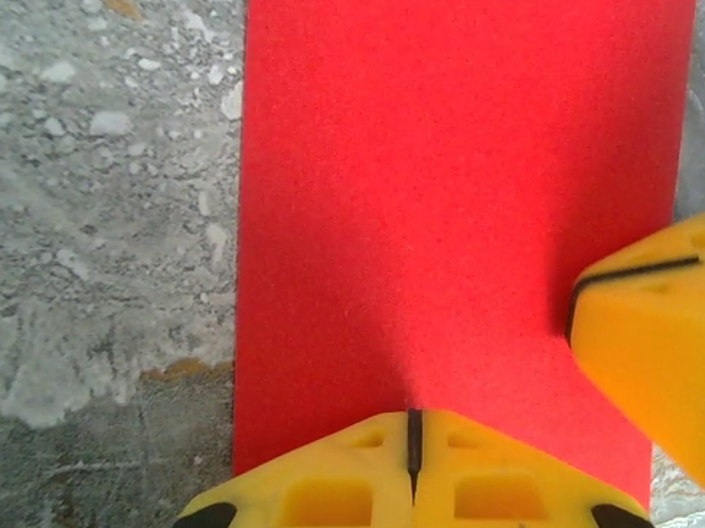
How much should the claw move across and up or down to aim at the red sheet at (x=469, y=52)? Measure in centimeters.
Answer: 0.9 cm to the right; 5.8 cm up.
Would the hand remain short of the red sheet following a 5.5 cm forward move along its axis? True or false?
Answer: False.
